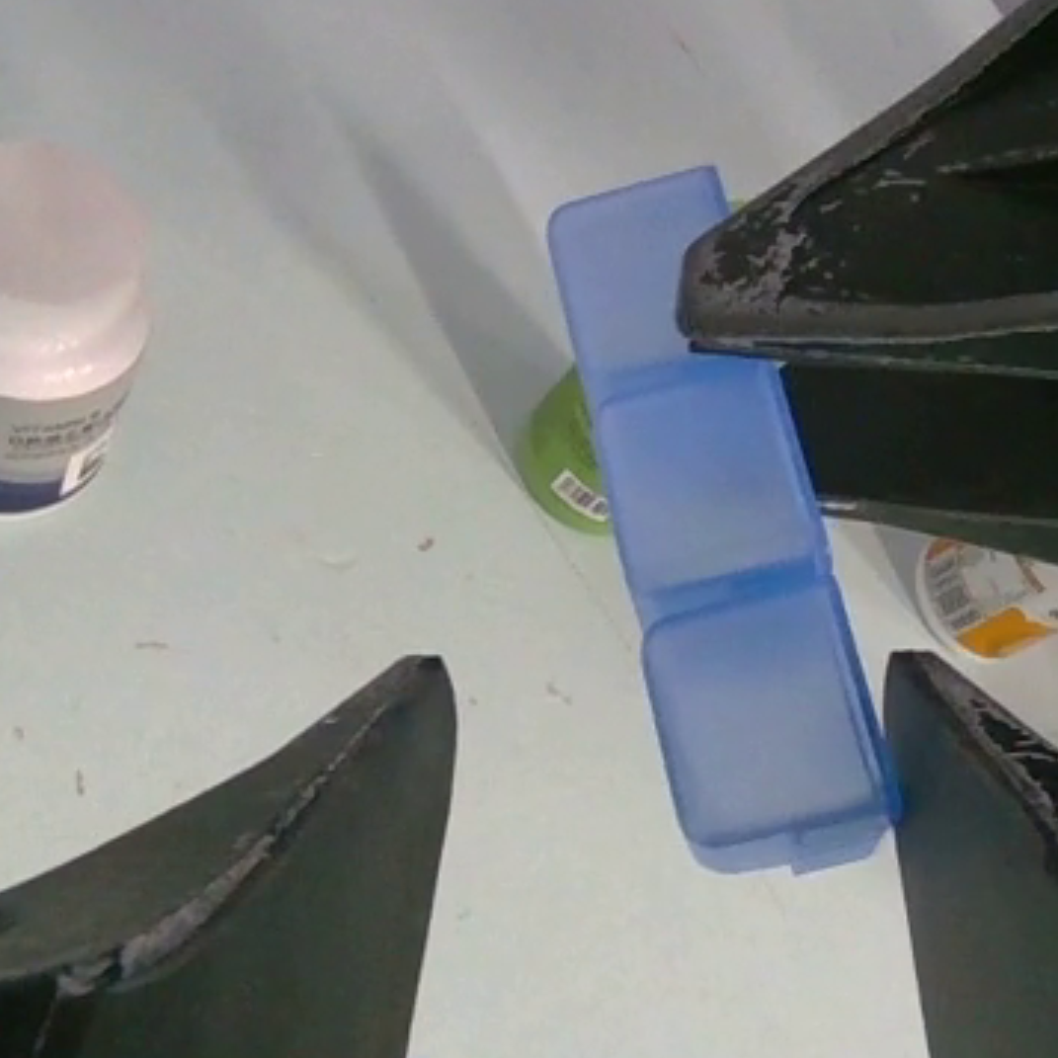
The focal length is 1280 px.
**Question:** Find the distance between the white pill bottle seen at [16, 327] and the camera. [centimetres]
**Answer:** 24.8 cm

**Question:** Estimate the physical length of the translucent blue pill box seen at [748, 653] from the picture. [centimetres]
**Answer:** 8.4 cm

**Question:** Please work out how wide the translucent blue pill box seen at [748, 653] is. [centimetres]
**Answer:** 2.3 cm

